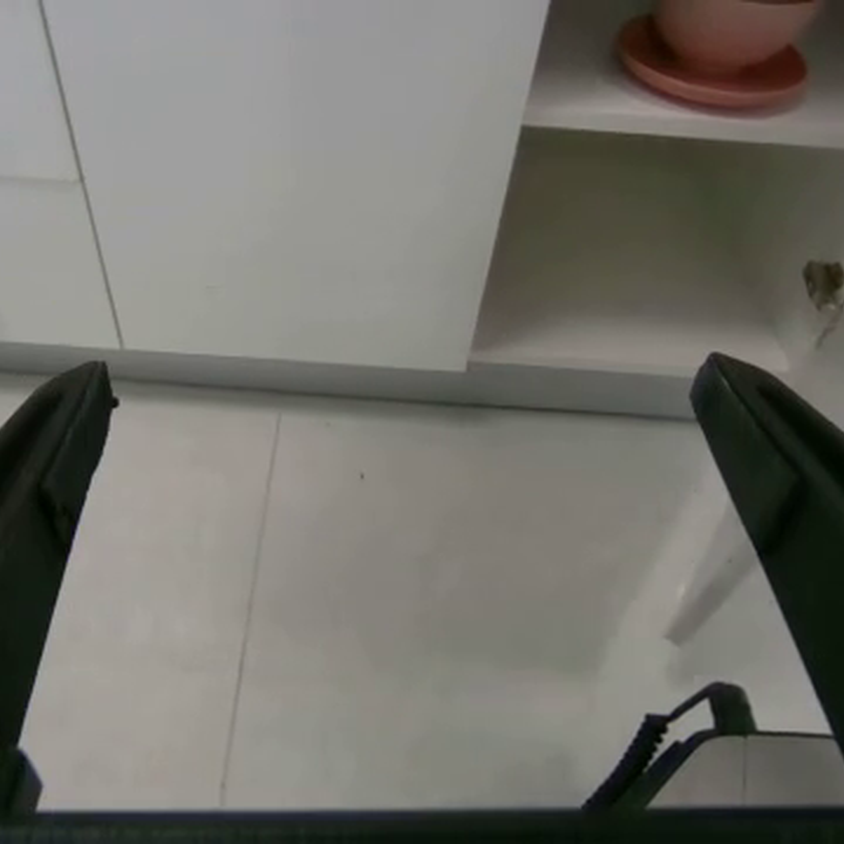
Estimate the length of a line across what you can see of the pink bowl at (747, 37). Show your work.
Actual span: about 10.6 cm
Endpoints: (664, 37), (795, 37)
Apparent span = 795 - 664 = 131 px
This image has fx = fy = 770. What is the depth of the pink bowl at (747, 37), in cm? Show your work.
Distance from the camera = focal length * actual span / apparent span = 770 * 10.6 / 131 = 62.3 cm
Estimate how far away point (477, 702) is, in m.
0.709
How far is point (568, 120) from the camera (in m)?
0.640
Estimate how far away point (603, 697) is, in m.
0.717
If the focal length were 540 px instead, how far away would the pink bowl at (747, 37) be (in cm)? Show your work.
Distance from the camera = focal length * actual span / apparent span = 540 * 10.6 / 131 = 43.7 cm
